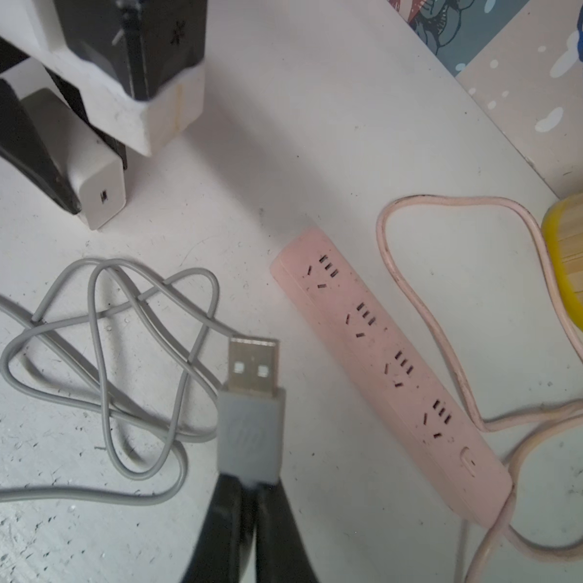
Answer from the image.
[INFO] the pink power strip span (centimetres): 23
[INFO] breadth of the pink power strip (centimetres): 5
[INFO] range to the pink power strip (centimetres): 23
